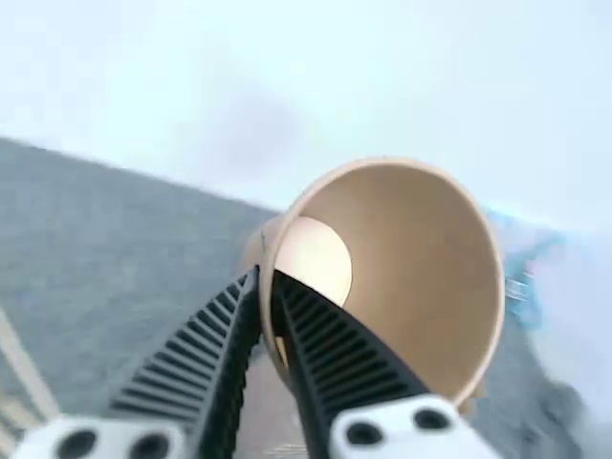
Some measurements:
Is the spot at pixel 314,305 more remote from the camera than the spot at pixel 128,435?
yes
In this picture, how far from the camera is the spot at pixel 157,400?
approx. 0.083 m
Camera-wise, the spot at pixel 84,278 or the spot at pixel 153,397, which is closer?
the spot at pixel 153,397
Which is farther away in this picture, the spot at pixel 91,338 or the spot at pixel 322,37?
the spot at pixel 322,37
Estimate, in the real 3D scene, the distance from the spot at pixel 91,338 to the spot at pixel 322,37.
approx. 0.311 m
